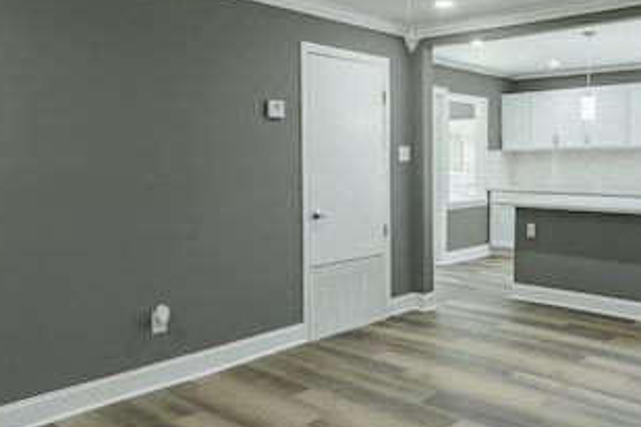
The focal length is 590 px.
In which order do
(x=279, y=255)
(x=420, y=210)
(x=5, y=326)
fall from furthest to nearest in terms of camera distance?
(x=420, y=210)
(x=279, y=255)
(x=5, y=326)

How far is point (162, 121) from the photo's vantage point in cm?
374

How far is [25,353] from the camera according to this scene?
133 inches

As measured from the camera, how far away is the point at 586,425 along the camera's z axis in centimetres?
287

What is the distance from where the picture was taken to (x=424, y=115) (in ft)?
16.8

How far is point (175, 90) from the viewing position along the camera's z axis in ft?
12.4

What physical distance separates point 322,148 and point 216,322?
1449mm

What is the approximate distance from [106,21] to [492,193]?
5.90 m

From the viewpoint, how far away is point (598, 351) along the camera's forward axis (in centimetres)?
390

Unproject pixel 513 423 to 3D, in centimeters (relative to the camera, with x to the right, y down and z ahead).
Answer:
(100, 108, 296)

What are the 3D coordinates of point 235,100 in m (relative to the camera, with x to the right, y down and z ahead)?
(-0.52, -0.75, 4.03)

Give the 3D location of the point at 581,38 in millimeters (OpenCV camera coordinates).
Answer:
(2513, -1692, 5258)

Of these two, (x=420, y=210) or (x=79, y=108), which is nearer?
(x=79, y=108)

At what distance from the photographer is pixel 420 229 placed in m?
5.24

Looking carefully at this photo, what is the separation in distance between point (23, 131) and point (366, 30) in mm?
2574

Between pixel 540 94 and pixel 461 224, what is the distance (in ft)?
6.71

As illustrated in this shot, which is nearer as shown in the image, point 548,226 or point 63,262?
point 63,262

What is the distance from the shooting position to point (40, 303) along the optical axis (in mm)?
3406

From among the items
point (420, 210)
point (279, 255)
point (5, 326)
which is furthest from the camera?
point (420, 210)

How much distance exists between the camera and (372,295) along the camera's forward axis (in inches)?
195

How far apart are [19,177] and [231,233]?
1.25 metres

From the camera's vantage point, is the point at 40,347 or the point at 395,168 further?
the point at 395,168

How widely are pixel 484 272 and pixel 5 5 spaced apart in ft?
17.4
